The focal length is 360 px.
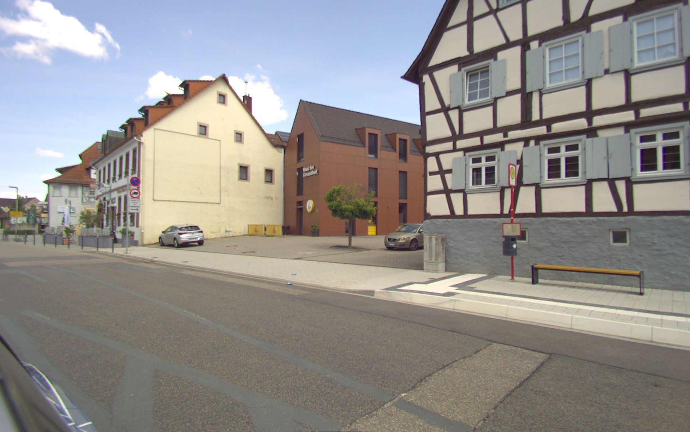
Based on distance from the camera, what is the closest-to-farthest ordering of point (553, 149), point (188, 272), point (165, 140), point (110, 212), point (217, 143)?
1. point (553, 149)
2. point (188, 272)
3. point (165, 140)
4. point (217, 143)
5. point (110, 212)

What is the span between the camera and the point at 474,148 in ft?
35.6

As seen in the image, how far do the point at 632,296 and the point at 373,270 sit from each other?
7.39 m

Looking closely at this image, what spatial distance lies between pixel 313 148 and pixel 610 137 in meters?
22.9

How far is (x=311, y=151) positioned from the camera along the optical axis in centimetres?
2992

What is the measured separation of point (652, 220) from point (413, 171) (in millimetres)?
26302

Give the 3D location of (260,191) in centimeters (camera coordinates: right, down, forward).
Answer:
(-725, -204, 3276)

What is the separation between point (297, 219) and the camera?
105 ft

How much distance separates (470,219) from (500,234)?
3.20 feet

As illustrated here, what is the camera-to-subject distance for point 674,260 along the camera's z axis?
7861 mm

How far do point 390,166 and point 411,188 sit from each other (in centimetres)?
308

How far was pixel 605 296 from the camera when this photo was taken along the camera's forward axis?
7.61 m

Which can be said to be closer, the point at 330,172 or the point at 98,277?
the point at 98,277

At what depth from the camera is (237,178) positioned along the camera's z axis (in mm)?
31174

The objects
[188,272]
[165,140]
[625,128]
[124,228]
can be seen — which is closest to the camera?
[625,128]

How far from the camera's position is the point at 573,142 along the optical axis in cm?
914

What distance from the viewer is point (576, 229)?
9031mm

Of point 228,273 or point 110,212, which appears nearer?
point 228,273

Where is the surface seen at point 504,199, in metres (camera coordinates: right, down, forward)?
(4.69, -0.42, 10.19)

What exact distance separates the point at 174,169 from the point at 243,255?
12.0 metres

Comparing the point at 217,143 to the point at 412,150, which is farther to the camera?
the point at 412,150

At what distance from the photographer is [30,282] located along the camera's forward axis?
10113mm

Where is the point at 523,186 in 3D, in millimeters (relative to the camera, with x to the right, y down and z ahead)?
(5076, -760, 9888)
